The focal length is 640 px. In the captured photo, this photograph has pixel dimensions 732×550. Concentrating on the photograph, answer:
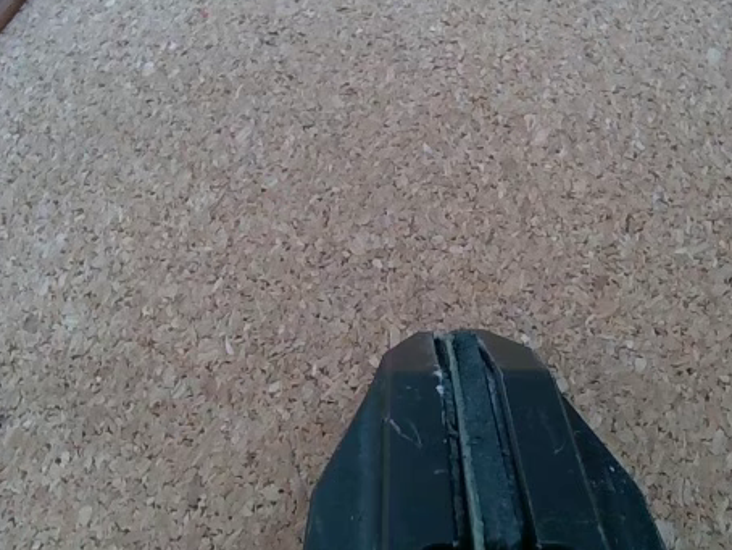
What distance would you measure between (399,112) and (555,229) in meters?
0.043

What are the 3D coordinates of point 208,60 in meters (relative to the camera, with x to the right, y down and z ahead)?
(-0.036, -0.050, 0.152)

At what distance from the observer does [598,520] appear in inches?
2.30

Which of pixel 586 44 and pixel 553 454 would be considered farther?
pixel 586 44

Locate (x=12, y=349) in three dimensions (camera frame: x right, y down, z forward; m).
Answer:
(-0.065, 0.014, 0.118)

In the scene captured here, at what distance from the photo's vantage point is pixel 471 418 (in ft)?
0.234

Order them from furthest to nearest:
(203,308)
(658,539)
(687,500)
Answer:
(203,308) → (687,500) → (658,539)

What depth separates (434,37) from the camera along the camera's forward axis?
0.480ft

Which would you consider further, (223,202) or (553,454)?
(223,202)

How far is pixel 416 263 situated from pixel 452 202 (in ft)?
0.050

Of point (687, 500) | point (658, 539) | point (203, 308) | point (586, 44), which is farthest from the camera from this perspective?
point (586, 44)

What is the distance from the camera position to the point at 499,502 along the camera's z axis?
6.1 cm

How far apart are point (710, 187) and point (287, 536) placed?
9.7 cm

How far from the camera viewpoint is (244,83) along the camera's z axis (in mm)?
146

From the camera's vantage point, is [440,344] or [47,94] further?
[47,94]

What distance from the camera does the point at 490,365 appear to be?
3.28 inches

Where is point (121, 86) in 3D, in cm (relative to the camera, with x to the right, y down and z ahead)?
(-5.6, -4.4, 15.1)

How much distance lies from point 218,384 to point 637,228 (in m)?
0.080

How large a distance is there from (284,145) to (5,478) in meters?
0.080

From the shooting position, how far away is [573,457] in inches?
2.54

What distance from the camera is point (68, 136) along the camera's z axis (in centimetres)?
14.5

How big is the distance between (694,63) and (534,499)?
11.3cm

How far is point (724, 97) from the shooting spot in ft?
0.419
